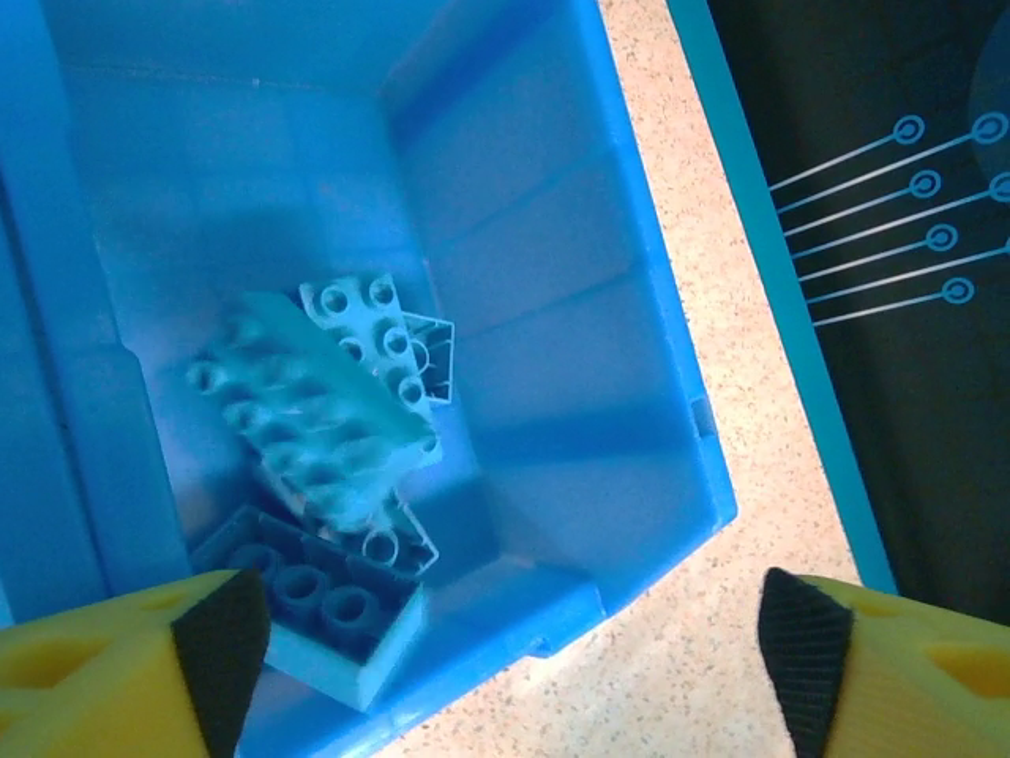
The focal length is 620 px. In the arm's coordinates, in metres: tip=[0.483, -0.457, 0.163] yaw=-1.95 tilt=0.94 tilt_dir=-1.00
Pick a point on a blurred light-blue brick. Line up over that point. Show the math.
Blurred light-blue brick: pixel (308, 416)
Spot straight below the gripper: (303, 571)
Error right in the image ≈ -0.004 m
Error up in the image ≈ 0.040 m
Image right, in the arm's axes = (cos(yaw), sin(yaw)) = (cos(-1.95), sin(-1.95)) = (-0.370, -0.929)
Image up, in the arm's axes = (-sin(yaw), cos(yaw)) = (0.929, -0.370)
Move = error right × image right + error up × image up = -0.004 × (-0.370, -0.929) + 0.040 × (0.929, -0.370) = (0.039, -0.011) m
Target = tip + move = (0.483, -0.457) + (0.039, -0.011) = (0.522, -0.468) m
Length of the move = √(0.039² + (-0.011)²) = 0.041 m
Already lined up (within 0.02 m)? 0.041 ≥ 0.02, so no
